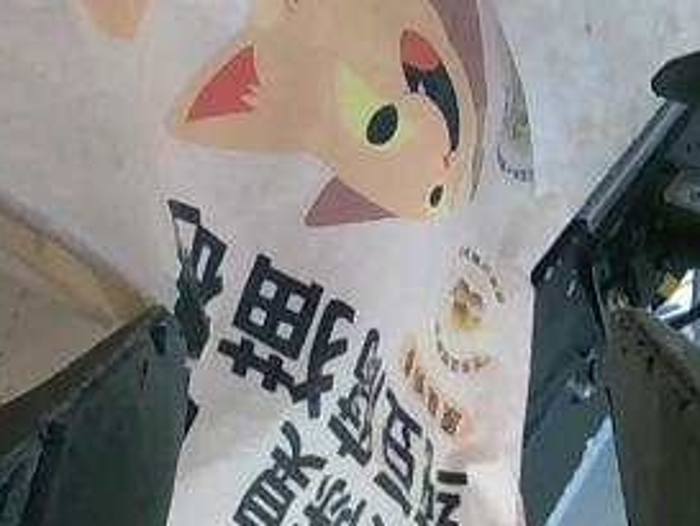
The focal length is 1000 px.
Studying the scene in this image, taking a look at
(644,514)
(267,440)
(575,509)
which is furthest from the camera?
(575,509)

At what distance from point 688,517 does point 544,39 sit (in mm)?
408

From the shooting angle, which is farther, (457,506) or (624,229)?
(624,229)

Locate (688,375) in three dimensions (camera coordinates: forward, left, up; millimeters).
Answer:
(116, -40, -13)

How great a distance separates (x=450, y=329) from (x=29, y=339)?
11.7cm

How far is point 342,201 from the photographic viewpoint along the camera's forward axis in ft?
0.745

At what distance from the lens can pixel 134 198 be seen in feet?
0.576

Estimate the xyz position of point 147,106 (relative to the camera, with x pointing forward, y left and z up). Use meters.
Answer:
(0.193, 0.039, 0.030)

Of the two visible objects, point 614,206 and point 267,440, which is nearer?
point 267,440

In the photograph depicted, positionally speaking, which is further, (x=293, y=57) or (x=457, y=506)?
(x=457, y=506)

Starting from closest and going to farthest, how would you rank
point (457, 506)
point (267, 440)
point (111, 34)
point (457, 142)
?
point (111, 34) → point (267, 440) → point (457, 142) → point (457, 506)

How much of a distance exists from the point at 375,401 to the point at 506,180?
11.3 centimetres

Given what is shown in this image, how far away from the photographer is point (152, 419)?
0.430ft

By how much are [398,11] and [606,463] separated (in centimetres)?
40.0

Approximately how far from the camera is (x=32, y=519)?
89 millimetres

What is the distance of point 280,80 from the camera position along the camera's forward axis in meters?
0.223

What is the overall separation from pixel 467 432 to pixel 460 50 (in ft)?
0.356

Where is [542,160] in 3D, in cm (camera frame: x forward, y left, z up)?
(49.8, -9.7, 5.2)

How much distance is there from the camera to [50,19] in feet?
0.558

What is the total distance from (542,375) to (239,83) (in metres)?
0.333

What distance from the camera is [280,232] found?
215mm

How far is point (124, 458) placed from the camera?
11.8 cm

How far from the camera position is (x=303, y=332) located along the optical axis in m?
0.213
